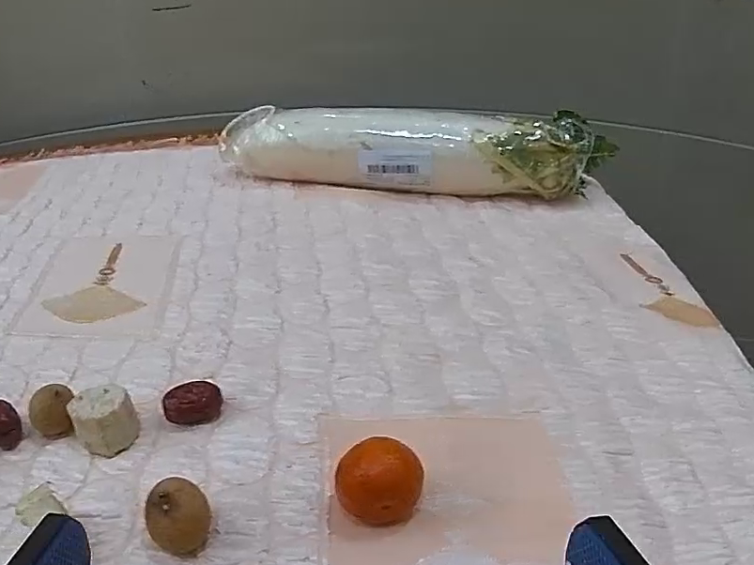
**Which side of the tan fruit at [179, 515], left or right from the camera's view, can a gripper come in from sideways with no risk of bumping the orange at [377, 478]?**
left

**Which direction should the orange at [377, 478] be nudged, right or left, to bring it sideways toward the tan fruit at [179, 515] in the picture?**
left

